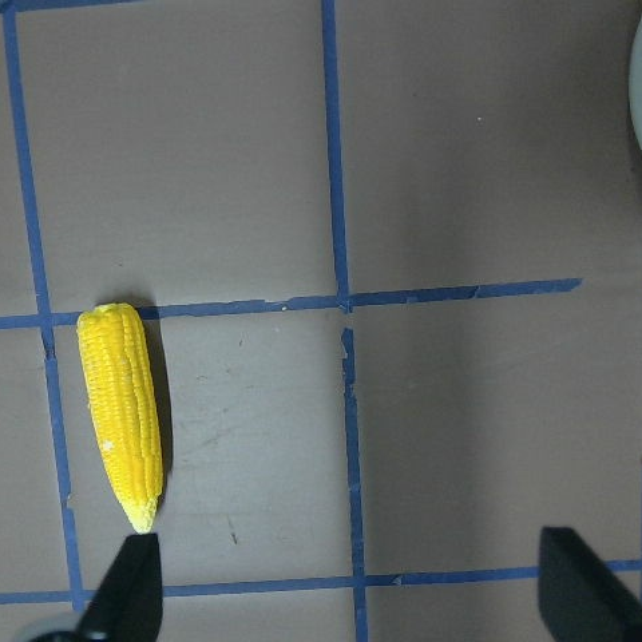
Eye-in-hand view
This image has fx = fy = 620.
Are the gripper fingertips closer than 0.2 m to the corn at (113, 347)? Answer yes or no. no
